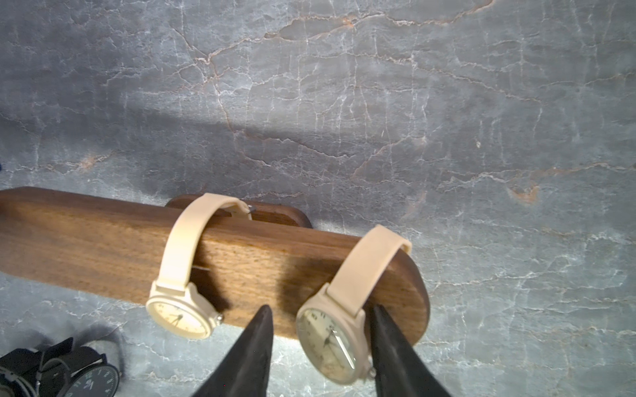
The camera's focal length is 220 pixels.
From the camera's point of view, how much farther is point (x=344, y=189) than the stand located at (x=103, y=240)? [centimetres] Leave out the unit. 6.8
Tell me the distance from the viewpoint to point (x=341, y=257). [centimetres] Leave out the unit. 8.8
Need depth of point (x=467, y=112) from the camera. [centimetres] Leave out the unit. 16.5
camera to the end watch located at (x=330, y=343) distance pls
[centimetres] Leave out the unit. 8.1
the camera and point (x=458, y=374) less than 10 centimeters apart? no
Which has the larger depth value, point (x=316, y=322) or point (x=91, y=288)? point (x=91, y=288)
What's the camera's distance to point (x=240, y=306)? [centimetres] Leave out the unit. 10.2
